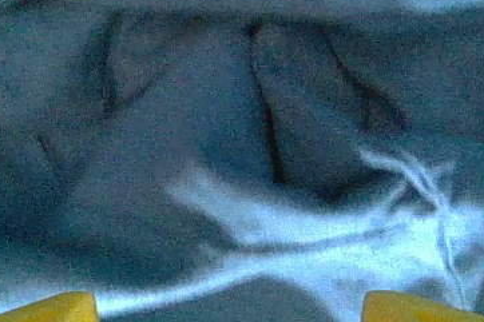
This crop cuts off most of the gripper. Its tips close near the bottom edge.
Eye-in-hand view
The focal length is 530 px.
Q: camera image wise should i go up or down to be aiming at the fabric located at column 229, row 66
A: up
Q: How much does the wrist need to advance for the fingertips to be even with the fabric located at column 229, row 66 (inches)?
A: 2.4 inches
